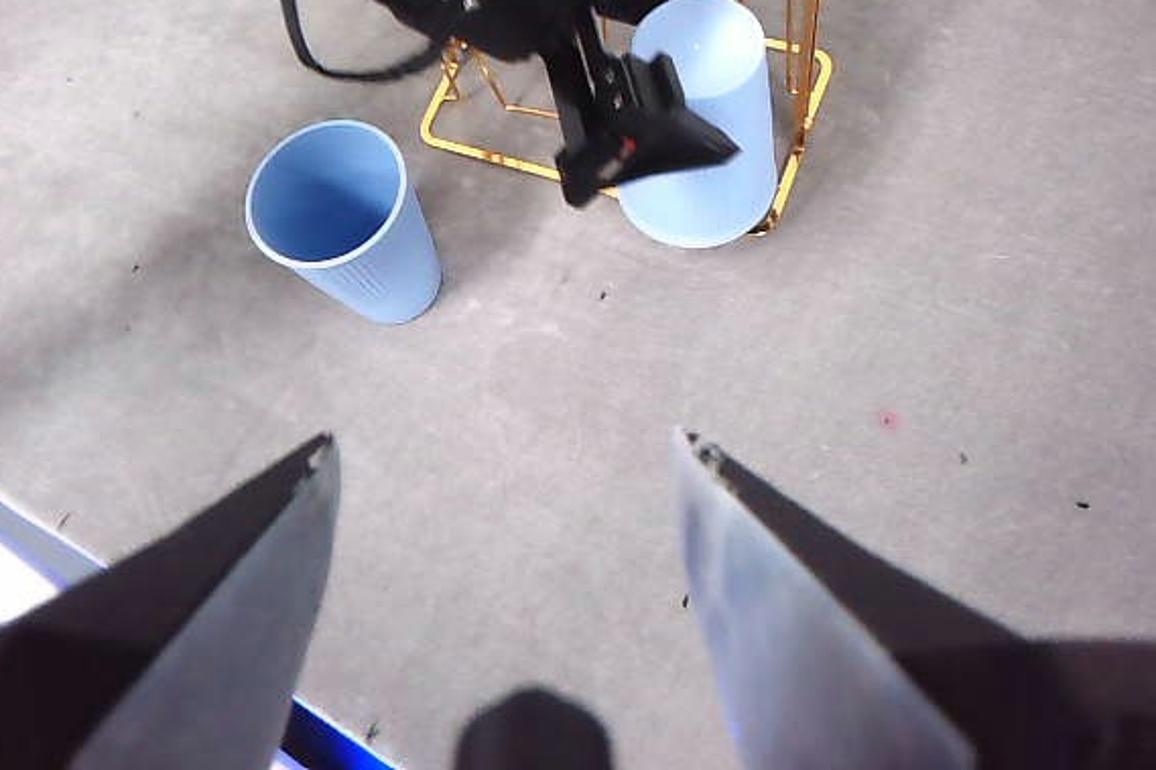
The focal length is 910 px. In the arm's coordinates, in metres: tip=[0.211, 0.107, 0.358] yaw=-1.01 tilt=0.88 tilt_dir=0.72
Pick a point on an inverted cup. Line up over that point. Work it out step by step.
Inverted cup: at (736, 187)
Where the gripper would land: (651, 696)
Offset right in the picture ≈ 0.056 m
Offset up in the picture ≈ 0.211 m
Picture right, in the arm's axes = (cos(yaw), sin(yaw)) = (cos(-1.01), sin(-1.01)) = (0.532, -0.847)
Picture up, in the arm's axes = (-sin(yaw), cos(yaw)) = (0.847, 0.532)
Move = offset right × picture right + offset up × picture up = 0.056 × (0.532, -0.847) + 0.211 × (0.847, 0.532) = (0.209, 0.065) m
Goal = tip + move = (0.211, 0.107) + (0.209, 0.065) = (0.420, 0.172) m
Length of the move = √(0.209² + 0.065²) = 0.219 m
Lined up already (within 0.02 m)? 0.219 ≥ 0.02, so no
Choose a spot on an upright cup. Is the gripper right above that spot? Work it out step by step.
Upright cup: at (342, 218)
Where the gripper would land: (651, 696)
Offset right in the picture ≈ -0.159 m
Offset up in the picture ≈ 0.244 m
Picture right, in the arm's axes = (cos(yaw), sin(yaw)) = (cos(-1.01), sin(-1.01)) = (0.532, -0.847)
Picture up, in the arm's axes = (-sin(yaw), cos(yaw)) = (0.847, 0.532)
Move = offset right × picture right + offset up × picture up = -0.159 × (0.532, -0.847) + 0.244 × (0.847, 0.532) = (0.122, 0.264) m
Goal = tip + move = (0.211, 0.107) + (0.122, 0.264) = (0.333, 0.371) m
Length of the move = √(0.122² + 0.264²) = 0.291 m
Lined up (within 0.02 m)? 0.291 ≥ 0.02, so no
